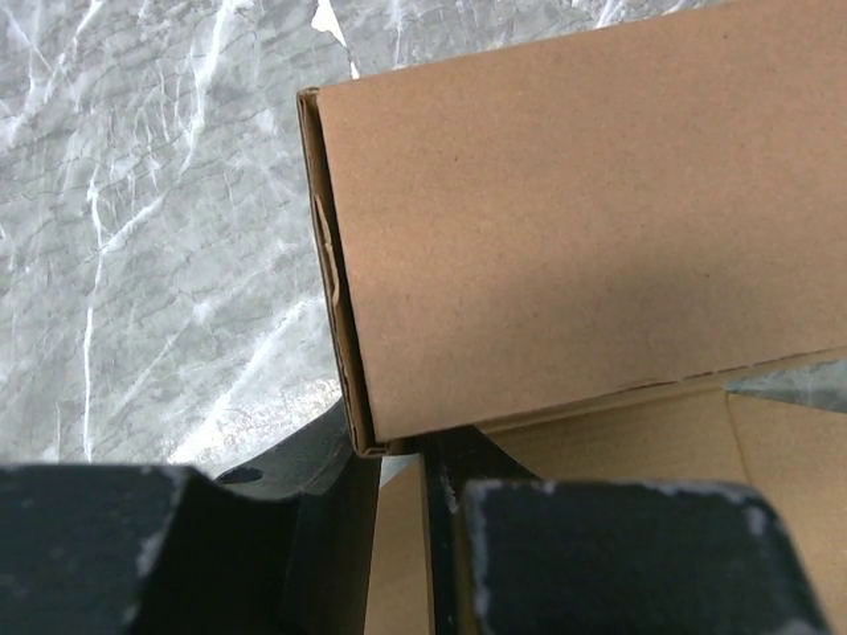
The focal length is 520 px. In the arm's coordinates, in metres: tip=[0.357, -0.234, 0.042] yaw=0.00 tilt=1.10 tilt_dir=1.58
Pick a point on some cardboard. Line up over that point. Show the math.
Cardboard: pixel (580, 218)
Where the gripper would land: (401, 382)
Error right in the picture ≈ 0.034 m
Error up in the picture ≈ 0.021 m
Picture right, in the arm's axes = (cos(yaw), sin(yaw)) = (cos(0.00), sin(0.00)) = (1.000, 0.000)
Picture up, in the arm's axes = (-sin(yaw), cos(yaw)) = (0.000, 1.000)
Move = error right · picture right + error up · picture up = 0.034 · (1.000, 0.000) + 0.021 · (0.000, 1.000) = (0.034, 0.021) m
New position = tip + move = (0.357, -0.234) + (0.034, 0.021) = (0.391, -0.213) m
Distance to move = √(0.034² + 0.021²) = 0.040 m
Lined up before moving (within 0.02 m)? 0.040 ≥ 0.02, so no
